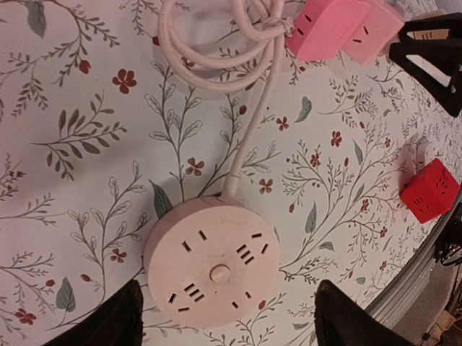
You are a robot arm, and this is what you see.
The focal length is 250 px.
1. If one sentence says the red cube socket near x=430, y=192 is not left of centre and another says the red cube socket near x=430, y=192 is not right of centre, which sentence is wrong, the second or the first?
The second.
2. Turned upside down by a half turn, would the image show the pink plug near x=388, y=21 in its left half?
Yes.
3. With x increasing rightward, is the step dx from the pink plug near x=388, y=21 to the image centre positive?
No.
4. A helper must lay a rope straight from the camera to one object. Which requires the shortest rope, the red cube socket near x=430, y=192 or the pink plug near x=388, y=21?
The pink plug.
